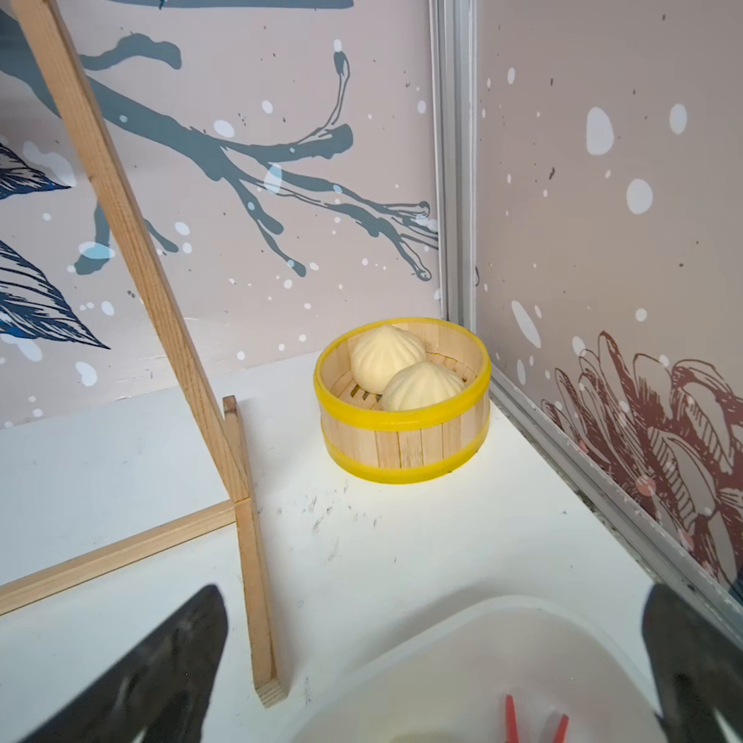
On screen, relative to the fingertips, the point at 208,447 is higher.
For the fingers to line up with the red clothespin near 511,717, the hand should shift 3.9cm to the right.
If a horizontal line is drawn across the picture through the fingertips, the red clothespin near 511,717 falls below it.
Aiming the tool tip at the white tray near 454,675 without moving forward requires 1.0cm to the right and 12.6cm down.
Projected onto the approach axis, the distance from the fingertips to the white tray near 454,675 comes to 5.5cm.
